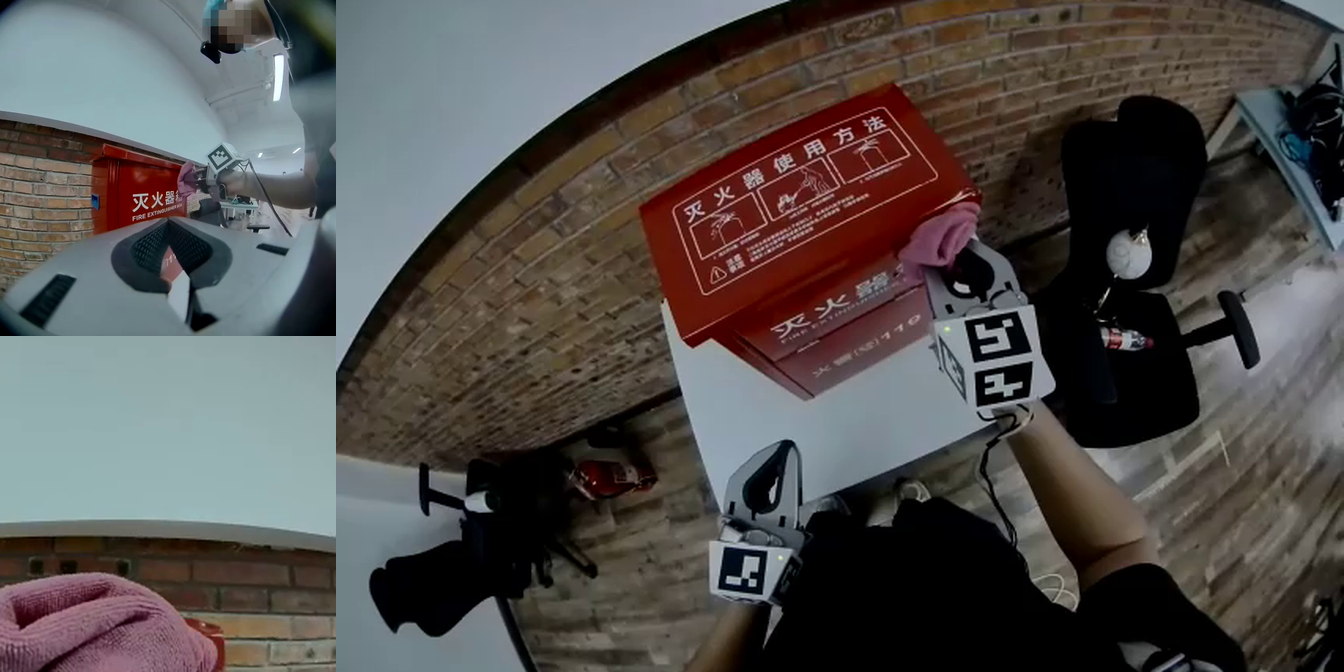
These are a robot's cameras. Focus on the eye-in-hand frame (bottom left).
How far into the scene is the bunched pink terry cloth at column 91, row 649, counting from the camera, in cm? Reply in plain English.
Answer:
Relative to the camera, the bunched pink terry cloth at column 91, row 649 sits at a depth of 6.9 cm.
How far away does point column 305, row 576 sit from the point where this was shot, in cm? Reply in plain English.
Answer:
The depth of point column 305, row 576 is 54.5 cm.
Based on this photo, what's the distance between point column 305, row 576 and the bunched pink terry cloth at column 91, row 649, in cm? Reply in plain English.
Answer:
distance from point column 305, row 576 to the bunched pink terry cloth at column 91, row 649 is roughly 60.3 cm
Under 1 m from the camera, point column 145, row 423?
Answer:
yes
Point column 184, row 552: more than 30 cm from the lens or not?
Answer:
yes
